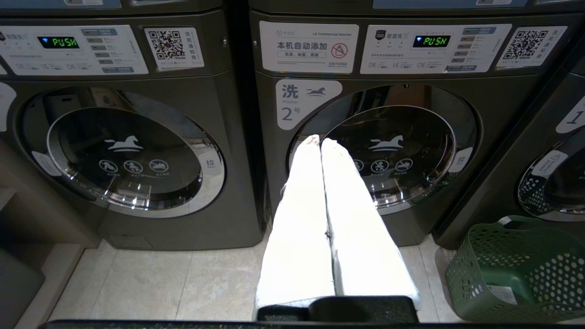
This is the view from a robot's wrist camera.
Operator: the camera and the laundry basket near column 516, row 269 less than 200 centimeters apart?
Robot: yes
